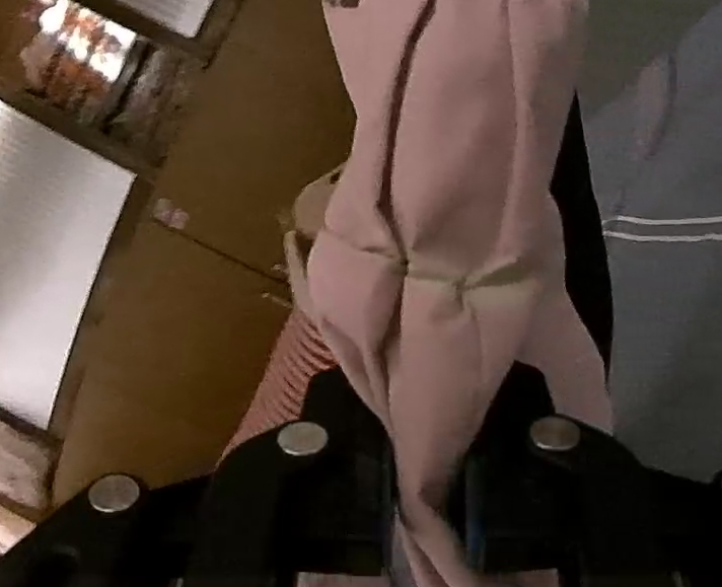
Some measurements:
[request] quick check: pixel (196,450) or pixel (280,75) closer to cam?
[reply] pixel (280,75)
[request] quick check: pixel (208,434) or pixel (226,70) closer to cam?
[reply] pixel (226,70)
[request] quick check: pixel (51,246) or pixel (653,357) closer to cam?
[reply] pixel (653,357)
